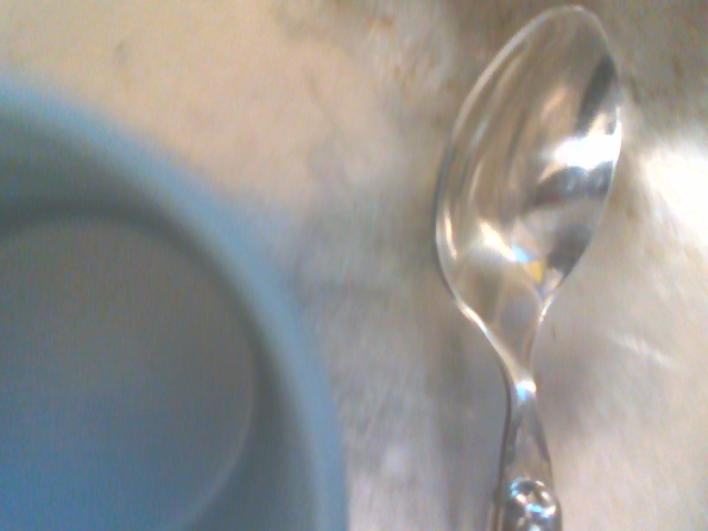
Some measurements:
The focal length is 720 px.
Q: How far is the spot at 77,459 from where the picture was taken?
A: Somewhere near 156 millimetres.
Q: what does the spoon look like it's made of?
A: shiny silvery metal
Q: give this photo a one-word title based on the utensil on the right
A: spoon
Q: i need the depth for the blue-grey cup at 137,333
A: About 156 millimetres.
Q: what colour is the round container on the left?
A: blue-grey
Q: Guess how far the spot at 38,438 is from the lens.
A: 156 millimetres from the camera.
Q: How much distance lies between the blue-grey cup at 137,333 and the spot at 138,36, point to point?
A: Best guess: 62 millimetres.
